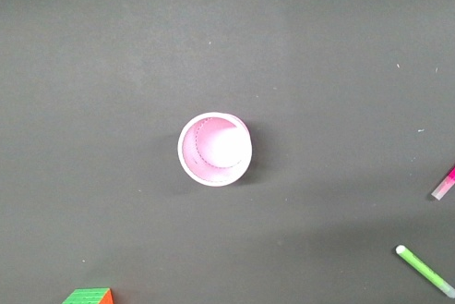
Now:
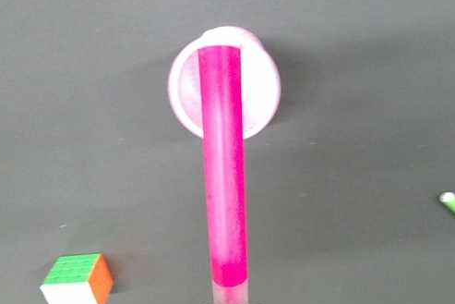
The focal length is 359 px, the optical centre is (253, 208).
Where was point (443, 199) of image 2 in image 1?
[397, 250]
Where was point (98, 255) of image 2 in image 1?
[107, 289]
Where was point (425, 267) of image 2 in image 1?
out of view
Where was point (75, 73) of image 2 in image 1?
[113, 141]
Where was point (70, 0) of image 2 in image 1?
[118, 94]
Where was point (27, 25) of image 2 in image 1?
[86, 109]
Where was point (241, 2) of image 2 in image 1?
[232, 98]
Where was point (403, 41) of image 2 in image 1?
[349, 126]
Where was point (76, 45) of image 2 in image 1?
[117, 123]
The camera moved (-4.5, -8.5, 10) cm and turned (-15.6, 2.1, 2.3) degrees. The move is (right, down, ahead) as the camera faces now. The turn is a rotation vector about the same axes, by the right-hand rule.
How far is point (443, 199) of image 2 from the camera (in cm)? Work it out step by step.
Same point in image 1: (397, 250)
Lens distortion: small
With the camera's turn undone = (397, 250) rotated by (15.6, -2.1, -2.3) degrees = (382, 146)
Parallax in x = 382 - 443 = -61 px
Pixels from centre = 382 - 253 = 129 px
Depth = (focal length * move right - pixels from centre * move ahead) / parallax = (359 * (-4.5) - 129 * 10) / (-61) = (-1615.5 - 1290) / (-61) = -2905.5 / (-61) = 47.6 cm
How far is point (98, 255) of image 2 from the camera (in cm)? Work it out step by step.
Same point in image 1: (107, 289)
Lens distortion: small
With the camera's turn undone = (107, 289) rotated by (15.6, -2.1, -2.3) degrees = (97, 196)
Parallax in y = 196 - 255 = -59 px
Pixels from centre = 196 - 208 = -12 px
Depth = (focal length * move down - pixels from centre * move ahead) / parallax = (359 * (-8.5) - (-12) * 10) / (-59) = (-3051.5 - (-120)) / (-59) = -2931.5 / (-59) = 49.7 cm
